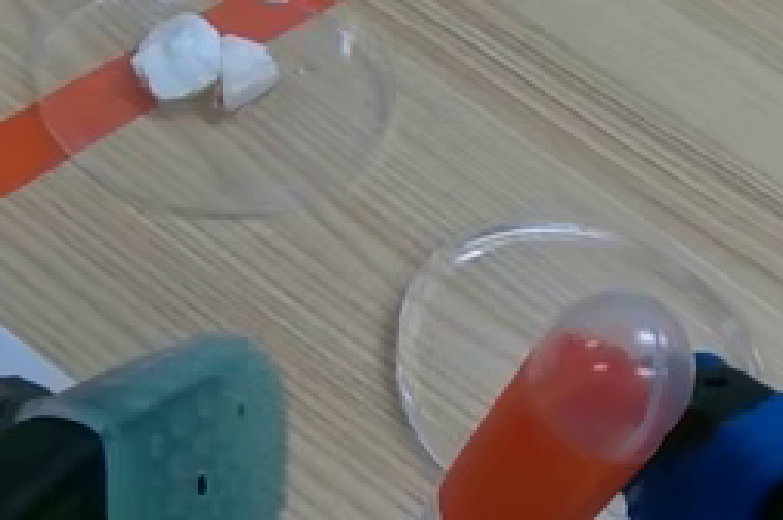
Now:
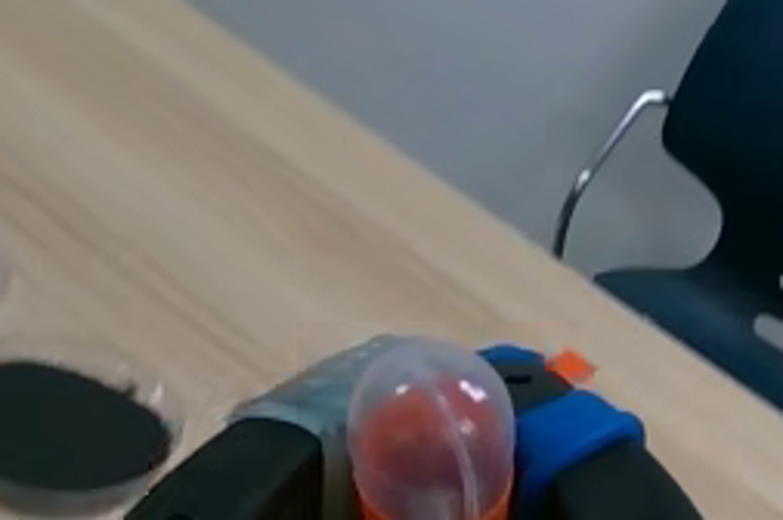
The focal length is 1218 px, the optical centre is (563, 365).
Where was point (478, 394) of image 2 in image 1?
moved
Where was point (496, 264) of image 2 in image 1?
out of view
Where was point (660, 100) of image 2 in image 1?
out of view
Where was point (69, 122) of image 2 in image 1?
out of view
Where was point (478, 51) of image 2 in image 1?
out of view
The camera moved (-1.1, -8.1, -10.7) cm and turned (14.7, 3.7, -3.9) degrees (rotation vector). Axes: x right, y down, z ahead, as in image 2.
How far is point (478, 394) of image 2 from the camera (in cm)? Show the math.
Same point in image 1: it moved, so can't triangulate
Depth by eye ≈ 9.8 cm
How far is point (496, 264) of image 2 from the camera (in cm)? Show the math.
Same point in image 1: out of view, so can't triangulate
Depth by eye ≈ 64.2 cm
